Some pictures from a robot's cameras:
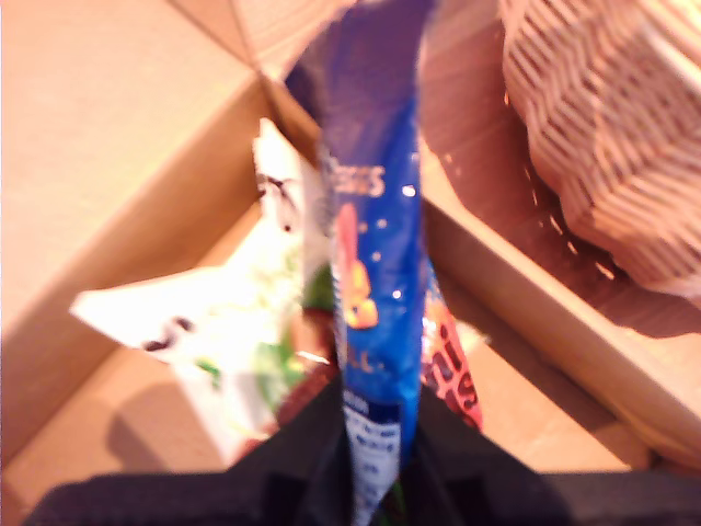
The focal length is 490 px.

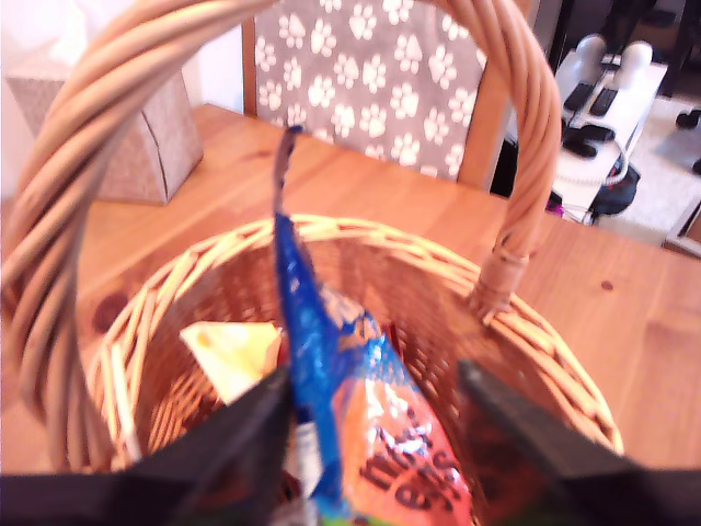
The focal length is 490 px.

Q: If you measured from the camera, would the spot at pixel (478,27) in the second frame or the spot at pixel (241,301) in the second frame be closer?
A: the spot at pixel (478,27) in the second frame
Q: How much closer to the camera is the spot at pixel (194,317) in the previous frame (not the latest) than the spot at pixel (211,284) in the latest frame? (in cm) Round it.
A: 8 cm
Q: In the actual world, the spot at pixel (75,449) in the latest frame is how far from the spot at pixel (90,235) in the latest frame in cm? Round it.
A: ~36 cm
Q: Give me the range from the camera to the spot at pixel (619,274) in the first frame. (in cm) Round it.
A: ~21 cm
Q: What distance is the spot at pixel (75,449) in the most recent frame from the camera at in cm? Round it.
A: ~13 cm
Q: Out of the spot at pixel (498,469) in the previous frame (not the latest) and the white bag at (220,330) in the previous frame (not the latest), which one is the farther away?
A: the white bag at (220,330) in the previous frame (not the latest)
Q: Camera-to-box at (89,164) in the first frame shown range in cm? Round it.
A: ~16 cm
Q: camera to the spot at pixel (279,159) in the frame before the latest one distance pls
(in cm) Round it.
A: ~17 cm
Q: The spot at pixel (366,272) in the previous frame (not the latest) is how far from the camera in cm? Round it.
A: ~8 cm
